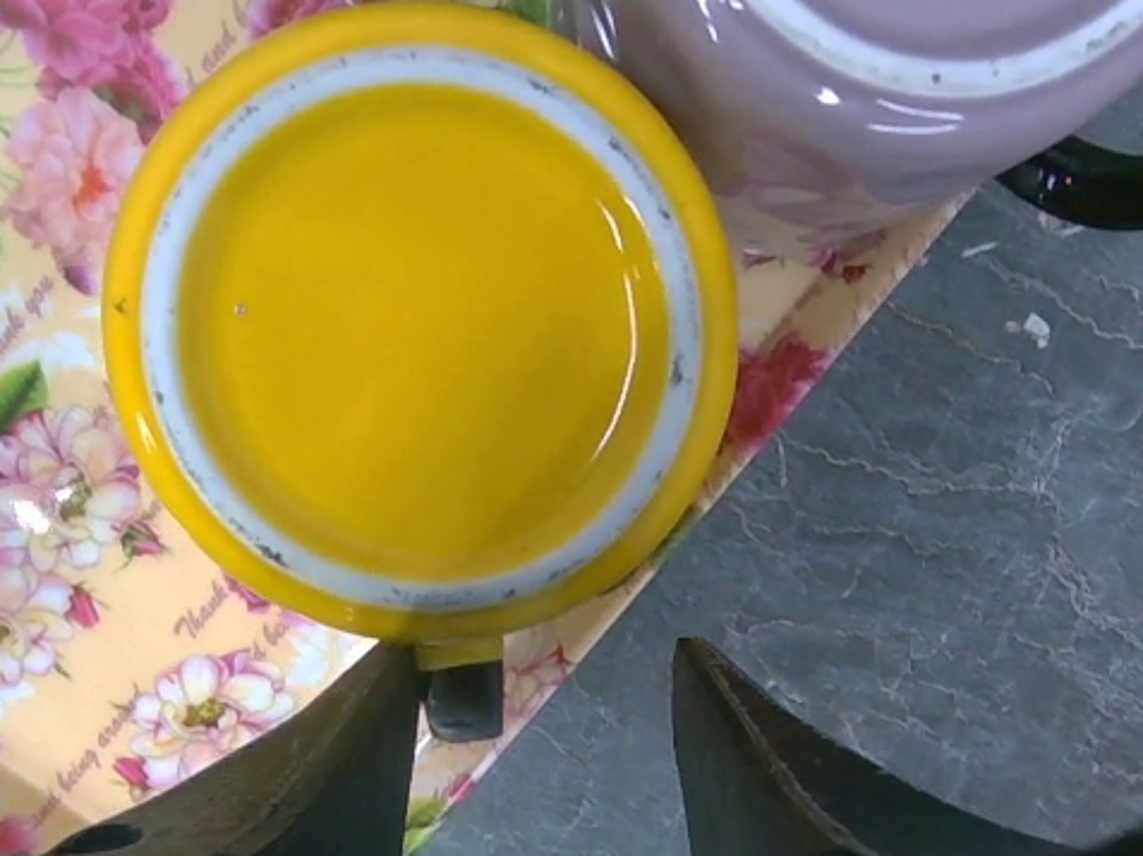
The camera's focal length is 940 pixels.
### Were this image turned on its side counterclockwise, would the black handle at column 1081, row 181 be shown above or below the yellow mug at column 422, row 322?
Above

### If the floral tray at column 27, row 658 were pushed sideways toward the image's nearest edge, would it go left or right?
Left

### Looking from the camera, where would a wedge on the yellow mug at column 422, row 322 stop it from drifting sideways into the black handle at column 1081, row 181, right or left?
Right

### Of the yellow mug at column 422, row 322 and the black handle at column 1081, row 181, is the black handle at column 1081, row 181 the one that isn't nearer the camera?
Yes

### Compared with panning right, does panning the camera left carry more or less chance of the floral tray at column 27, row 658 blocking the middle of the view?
More

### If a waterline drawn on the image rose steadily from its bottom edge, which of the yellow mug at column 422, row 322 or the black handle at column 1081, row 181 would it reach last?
The black handle

